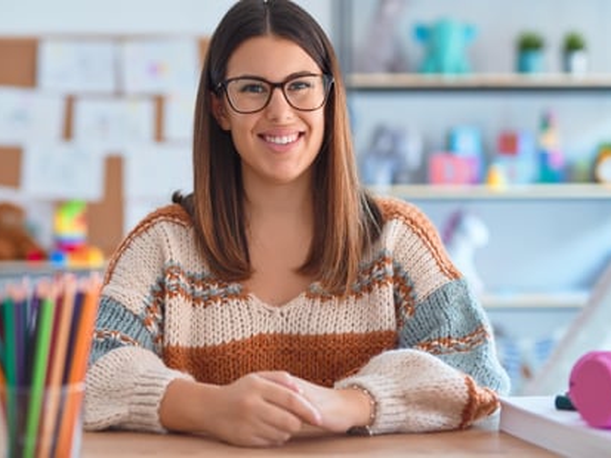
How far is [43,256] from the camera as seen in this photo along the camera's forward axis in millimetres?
4009

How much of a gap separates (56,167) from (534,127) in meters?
1.78

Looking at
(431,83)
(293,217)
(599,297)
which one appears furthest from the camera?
(431,83)

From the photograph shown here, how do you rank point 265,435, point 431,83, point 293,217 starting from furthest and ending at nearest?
point 431,83 > point 293,217 > point 265,435

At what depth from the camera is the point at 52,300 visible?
762mm

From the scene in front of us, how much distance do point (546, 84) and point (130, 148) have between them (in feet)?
4.99

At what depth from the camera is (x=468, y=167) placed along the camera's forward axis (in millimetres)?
4073

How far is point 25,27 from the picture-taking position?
4.17 meters

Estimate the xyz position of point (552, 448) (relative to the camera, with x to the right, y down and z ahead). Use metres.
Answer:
(0.23, 0.20, 1.07)

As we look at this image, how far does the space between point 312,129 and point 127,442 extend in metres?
0.50

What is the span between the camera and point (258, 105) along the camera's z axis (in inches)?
55.9

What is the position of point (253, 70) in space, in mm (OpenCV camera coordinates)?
(-65, -199, 1417)

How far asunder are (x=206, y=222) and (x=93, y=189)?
2.78 m

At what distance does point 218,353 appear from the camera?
147 centimetres

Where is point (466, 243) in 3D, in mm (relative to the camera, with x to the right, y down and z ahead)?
(567, 49, 4018)

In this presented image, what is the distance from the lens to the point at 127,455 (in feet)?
3.43

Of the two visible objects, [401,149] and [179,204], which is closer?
[179,204]

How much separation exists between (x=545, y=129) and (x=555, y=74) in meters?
0.20

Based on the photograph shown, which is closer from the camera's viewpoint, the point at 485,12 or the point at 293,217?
the point at 293,217

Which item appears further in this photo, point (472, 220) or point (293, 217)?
point (472, 220)

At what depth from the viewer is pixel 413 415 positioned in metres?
1.19

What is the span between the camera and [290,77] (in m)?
1.42

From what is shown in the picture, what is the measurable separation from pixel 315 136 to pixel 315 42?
0.12 m
